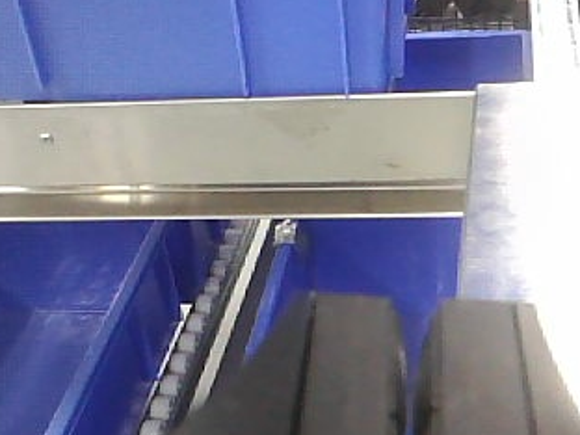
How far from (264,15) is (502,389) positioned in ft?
1.560

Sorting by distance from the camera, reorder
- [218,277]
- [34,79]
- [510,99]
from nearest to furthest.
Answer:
[510,99] < [34,79] < [218,277]

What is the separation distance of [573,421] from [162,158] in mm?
558

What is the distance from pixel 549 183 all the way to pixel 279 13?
0.207 m

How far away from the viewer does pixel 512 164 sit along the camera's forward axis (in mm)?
453

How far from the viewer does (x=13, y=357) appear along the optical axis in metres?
1.300

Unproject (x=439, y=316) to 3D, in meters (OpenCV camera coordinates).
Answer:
(0.019, 0.013, 0.119)

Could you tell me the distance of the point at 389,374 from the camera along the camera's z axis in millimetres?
106

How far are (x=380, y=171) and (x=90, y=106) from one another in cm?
19.6

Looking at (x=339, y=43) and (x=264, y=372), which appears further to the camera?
(x=339, y=43)

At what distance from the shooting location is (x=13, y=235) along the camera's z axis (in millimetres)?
1304

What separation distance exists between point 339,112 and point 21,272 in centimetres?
86.3

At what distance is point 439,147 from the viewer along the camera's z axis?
591mm

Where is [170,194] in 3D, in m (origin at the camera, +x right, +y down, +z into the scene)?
(-0.084, -0.017, 0.659)

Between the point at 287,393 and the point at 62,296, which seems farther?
the point at 62,296

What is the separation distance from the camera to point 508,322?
115 mm

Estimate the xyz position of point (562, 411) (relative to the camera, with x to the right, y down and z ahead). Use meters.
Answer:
(0.029, 0.021, 0.098)

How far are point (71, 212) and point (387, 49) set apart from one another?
0.884 ft

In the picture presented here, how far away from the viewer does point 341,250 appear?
3.845ft

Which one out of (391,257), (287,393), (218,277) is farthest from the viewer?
(218,277)

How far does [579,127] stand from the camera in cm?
48.2

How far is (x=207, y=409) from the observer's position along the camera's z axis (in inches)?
3.80

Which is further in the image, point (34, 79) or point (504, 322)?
point (34, 79)
